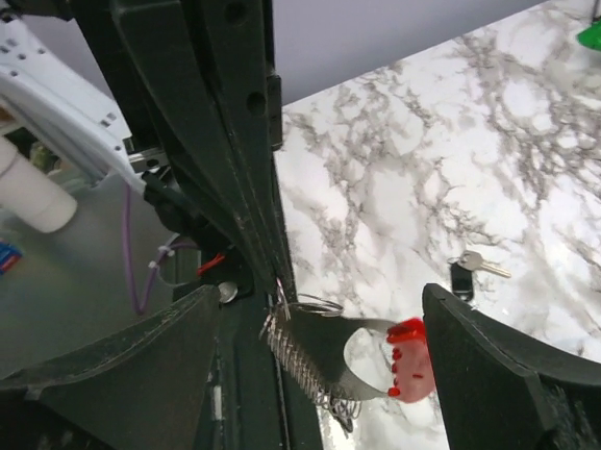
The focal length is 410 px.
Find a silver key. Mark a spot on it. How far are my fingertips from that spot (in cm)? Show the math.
Where the fingertips would meet: pixel (319, 293), depth ≈ 14.9 cm
Silver key: pixel (471, 260), depth ≈ 43.1 cm
Forward = object depth - fingertip depth = 43.1 - 14.9 = 28.2 cm
Right of the fingertips ≈ 14.9 cm
Down from the fingertips ≈ 0.3 cm
Straight-line distance = √(forward² + right² + down²) = √(28.2² + 14.9² + 0.3²) = 31.9 cm
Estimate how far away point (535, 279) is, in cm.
39.9
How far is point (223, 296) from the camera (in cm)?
49.3
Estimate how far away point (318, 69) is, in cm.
69.4
